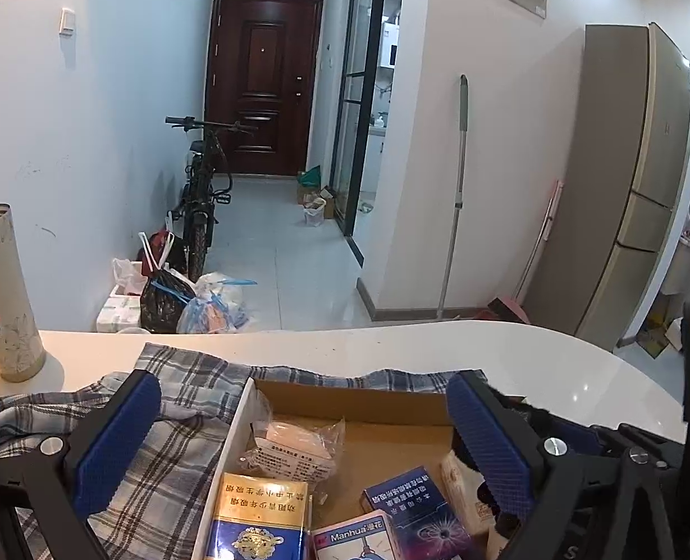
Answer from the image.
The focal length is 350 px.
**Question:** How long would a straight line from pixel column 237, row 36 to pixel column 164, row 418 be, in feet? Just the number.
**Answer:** 13

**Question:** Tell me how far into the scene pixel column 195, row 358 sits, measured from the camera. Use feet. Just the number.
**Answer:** 1

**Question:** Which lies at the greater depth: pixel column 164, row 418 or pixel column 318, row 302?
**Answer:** pixel column 318, row 302

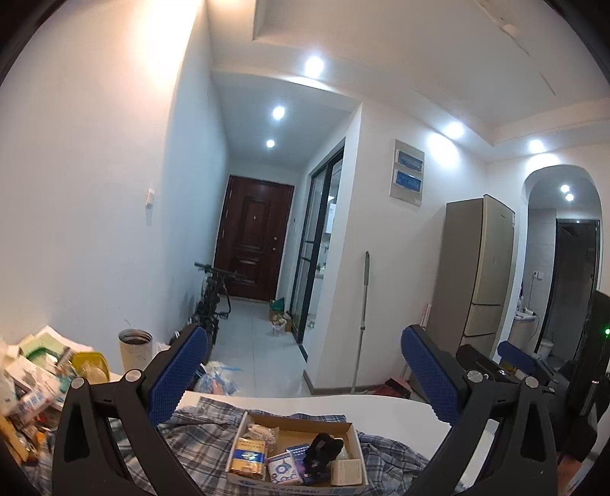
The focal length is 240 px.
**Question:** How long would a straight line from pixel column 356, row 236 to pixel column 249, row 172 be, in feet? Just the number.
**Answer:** 10

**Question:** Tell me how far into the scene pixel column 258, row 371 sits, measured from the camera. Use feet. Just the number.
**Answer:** 6

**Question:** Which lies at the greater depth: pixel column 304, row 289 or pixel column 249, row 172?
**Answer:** pixel column 249, row 172

